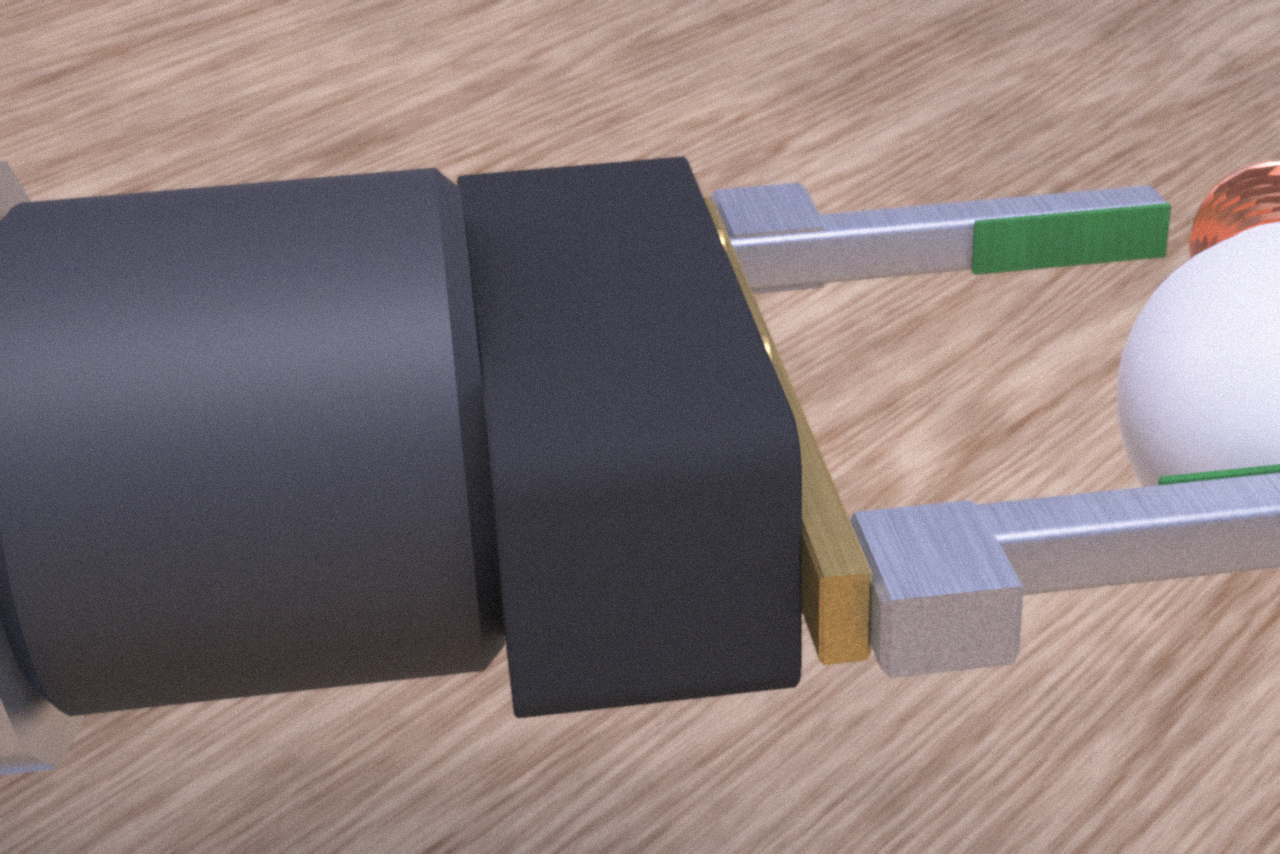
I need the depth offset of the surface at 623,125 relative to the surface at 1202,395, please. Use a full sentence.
In this image, the surface at 623,125 is behind the surface at 1202,395 by roughly 17.4 inches.
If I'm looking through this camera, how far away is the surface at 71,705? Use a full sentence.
The surface at 71,705 appears at a camera distance of 9.4 inches.
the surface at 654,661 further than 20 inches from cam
Nope
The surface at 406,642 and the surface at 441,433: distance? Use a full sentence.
The actual distance between the surface at 406,642 and the surface at 441,433 is close to 1.2 inches.
